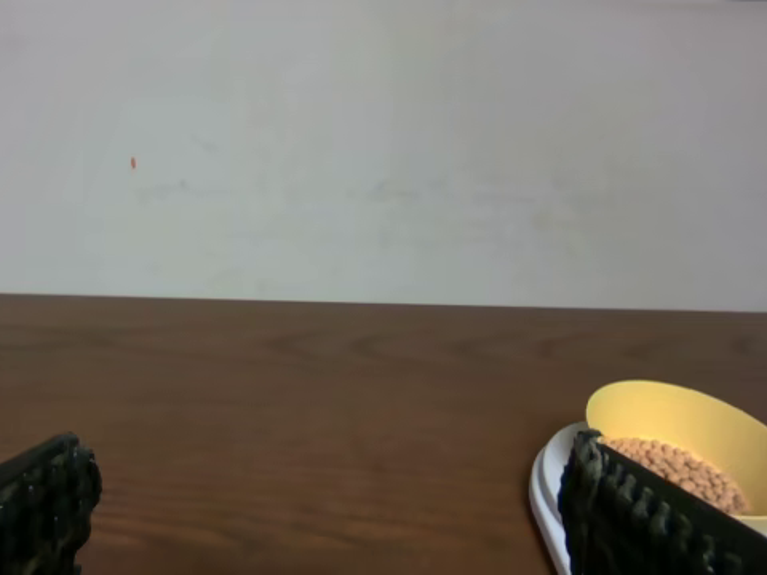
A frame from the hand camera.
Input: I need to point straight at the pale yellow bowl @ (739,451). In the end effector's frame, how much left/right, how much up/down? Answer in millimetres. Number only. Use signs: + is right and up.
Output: (266, -174)
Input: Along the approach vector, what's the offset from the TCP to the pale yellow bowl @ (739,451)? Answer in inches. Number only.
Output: 7.4
